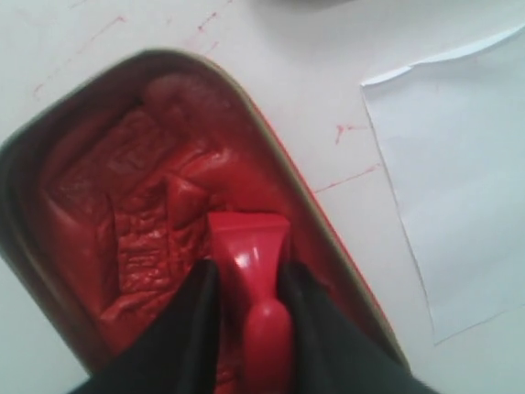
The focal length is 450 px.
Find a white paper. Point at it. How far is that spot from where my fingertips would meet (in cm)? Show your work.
Where the fingertips would meet: pixel (245, 318), depth ≈ 12.0 cm
White paper: pixel (470, 169), depth ≈ 18.9 cm
Ahead = object depth - fingertip depth = 18.9 - 12.0 = 6.9 cm
Right of the fingertips ≈ 9.3 cm
Down from the fingertips ≈ -4.4 cm
Total distance = √(ahead² + right² + down²) = √(6.9² + 9.3² + (-4.4)²) = 12.4 cm
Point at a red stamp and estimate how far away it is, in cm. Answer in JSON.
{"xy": [250, 241], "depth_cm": 11.3}
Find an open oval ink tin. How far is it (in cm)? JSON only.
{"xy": [20, 226], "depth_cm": 15.7}
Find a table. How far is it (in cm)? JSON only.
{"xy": [349, 179], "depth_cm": 18.3}
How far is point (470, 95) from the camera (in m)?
0.18
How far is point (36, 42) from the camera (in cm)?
16.1
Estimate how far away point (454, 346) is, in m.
0.20
